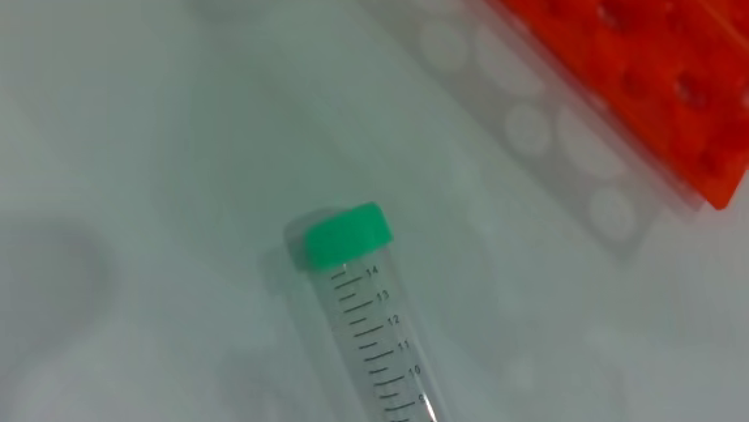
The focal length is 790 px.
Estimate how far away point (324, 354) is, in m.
0.195
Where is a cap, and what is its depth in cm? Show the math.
Position in the image: (355, 233)
Endpoints: (306, 253), (385, 220)
Size in pixels = √((385 − 306)² + (253 − 220)²) = 86 px
Physical size ≈ 2.2 cm
Distance = focal length × physical size ÷ size in pixels = 790 × 2.2 ÷ 86 = 20.2 cm
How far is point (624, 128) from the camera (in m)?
0.258
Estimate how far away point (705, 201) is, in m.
0.261
